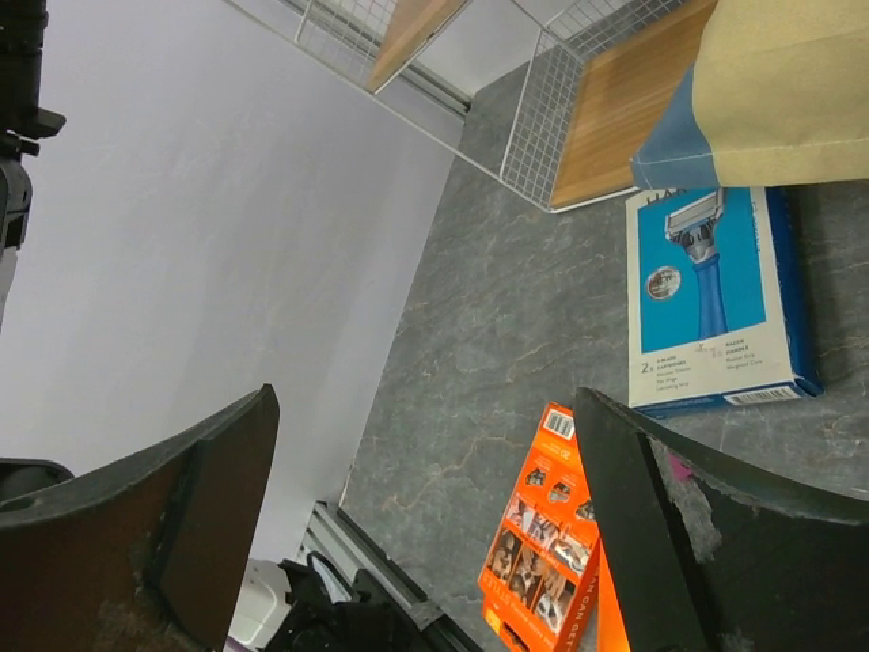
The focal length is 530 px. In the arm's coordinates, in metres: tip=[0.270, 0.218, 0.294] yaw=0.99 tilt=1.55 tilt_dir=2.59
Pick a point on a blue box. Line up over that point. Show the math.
Blue box: at (716, 309)
Where the gripper would land: (854, 555)
Offset right in the picture ≈ -0.001 m
Offset up in the picture ≈ 0.153 m
Picture right, in the arm's axes = (cos(yaw), sin(yaw)) = (cos(0.99), sin(0.99)) = (0.549, 0.836)
Picture up, in the arm's axes = (-sin(yaw), cos(yaw)) = (-0.836, 0.549)
Move = offset right · picture right + offset up · picture up = -0.001 · (0.549, 0.836) + 0.153 · (-0.836, 0.549) = (-0.128, 0.083) m
Target = tip + move = (0.270, 0.218) + (-0.128, 0.083) = (0.142, 0.301) m
Length of the move = √((-0.128)² + 0.083²) = 0.153 m
Lined up before the move (within 0.02 m)? 0.153 ≥ 0.02, so no
